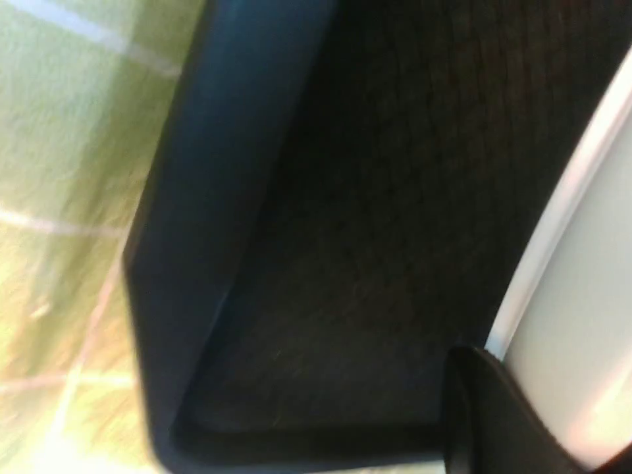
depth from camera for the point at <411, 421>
Roughly 207 millimeters from the viewpoint.
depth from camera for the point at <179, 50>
Roughly 132 millimeters from the viewpoint.
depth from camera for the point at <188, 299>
Roughly 145 millimeters from the viewpoint.
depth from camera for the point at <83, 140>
Roughly 127 millimeters from the viewpoint.
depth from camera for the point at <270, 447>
Roughly 183 millimeters from the viewpoint.
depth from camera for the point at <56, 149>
Roughly 125 millimeters from the viewpoint.
